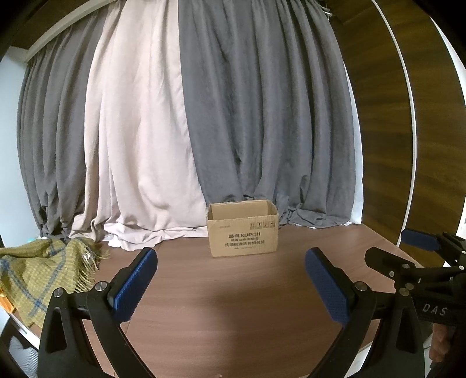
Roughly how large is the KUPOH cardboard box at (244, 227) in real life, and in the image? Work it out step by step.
Actual size ≈ 22.4 cm
Opposite edges: (208, 231), (278, 224)
Size in pixels = sqrt((278 - 208)^2 + (231 - 224)^2) = 70 px
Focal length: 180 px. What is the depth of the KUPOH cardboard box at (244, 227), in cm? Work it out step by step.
Distance from the camera = focal length * actual size / size in pixels = 180 * 22.4 / 70 = 57.6 cm
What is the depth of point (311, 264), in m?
0.098
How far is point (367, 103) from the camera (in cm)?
50.5
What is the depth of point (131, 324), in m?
0.313
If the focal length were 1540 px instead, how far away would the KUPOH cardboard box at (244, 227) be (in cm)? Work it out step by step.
Distance from the camera = focal length * actual size / size in pixels = 1540 * 22.4 / 70 = 492.8 cm
